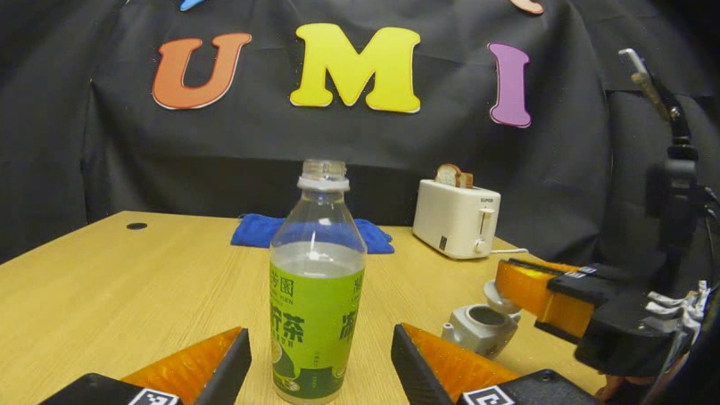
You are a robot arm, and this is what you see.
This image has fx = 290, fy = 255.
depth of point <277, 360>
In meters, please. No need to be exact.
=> 0.15 meters.
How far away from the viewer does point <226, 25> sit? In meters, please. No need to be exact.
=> 0.62 meters.
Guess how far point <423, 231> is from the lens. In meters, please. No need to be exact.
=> 0.63 meters.
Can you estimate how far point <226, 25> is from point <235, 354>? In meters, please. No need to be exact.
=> 0.91 meters.
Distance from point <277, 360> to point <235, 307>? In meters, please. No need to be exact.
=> 0.16 meters.
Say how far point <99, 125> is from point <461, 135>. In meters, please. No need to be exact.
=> 1.04 meters.
